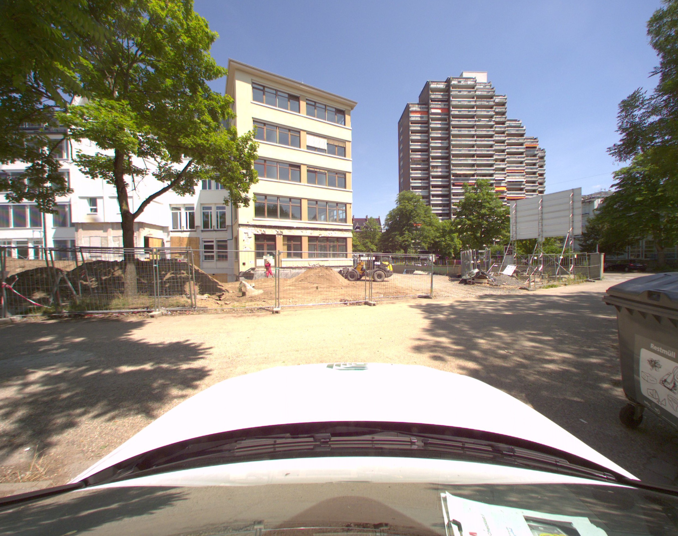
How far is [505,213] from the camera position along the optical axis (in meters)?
27.0

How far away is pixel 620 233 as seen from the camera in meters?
31.4

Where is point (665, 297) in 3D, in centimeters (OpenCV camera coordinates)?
(239, 23, 189)

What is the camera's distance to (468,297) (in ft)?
38.5

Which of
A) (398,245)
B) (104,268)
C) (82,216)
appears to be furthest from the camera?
(398,245)

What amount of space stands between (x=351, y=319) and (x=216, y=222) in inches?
1150

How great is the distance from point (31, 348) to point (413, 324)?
25.7ft

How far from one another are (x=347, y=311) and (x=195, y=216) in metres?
29.4

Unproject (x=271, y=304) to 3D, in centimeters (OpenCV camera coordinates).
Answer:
(-281, 145, 982)

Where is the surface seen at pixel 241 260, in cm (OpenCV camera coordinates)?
(-1032, -58, 2557)

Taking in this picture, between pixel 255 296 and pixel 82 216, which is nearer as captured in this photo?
pixel 255 296

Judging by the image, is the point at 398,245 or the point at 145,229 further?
the point at 398,245

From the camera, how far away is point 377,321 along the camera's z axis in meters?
6.96

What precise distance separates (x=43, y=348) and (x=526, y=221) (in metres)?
28.3

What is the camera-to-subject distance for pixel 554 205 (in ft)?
67.0

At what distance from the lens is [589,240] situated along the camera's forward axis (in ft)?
122

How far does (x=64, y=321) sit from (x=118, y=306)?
121 centimetres

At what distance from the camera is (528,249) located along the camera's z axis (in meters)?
40.9

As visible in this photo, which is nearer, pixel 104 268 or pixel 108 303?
pixel 108 303

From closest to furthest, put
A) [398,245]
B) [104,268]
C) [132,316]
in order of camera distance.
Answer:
[132,316], [104,268], [398,245]

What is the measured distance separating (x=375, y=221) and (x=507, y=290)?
3855 centimetres

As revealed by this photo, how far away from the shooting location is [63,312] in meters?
7.28

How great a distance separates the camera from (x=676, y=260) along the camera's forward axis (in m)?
32.5
